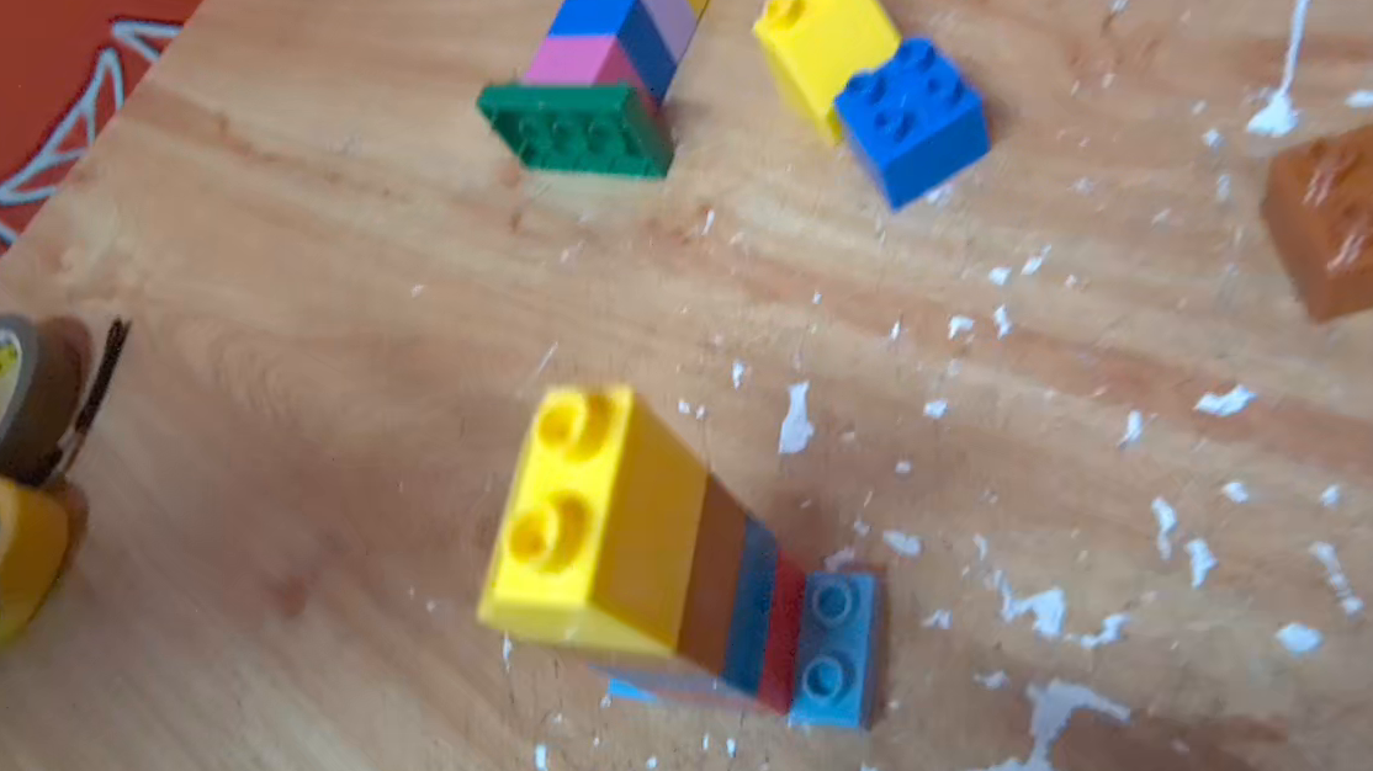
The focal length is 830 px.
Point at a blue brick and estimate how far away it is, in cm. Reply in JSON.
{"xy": [911, 110], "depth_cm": 22.9}
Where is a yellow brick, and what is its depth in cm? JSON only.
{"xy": [590, 567], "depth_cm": 11.5}
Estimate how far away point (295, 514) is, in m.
0.283
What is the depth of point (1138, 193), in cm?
21.5
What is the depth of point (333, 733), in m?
0.239
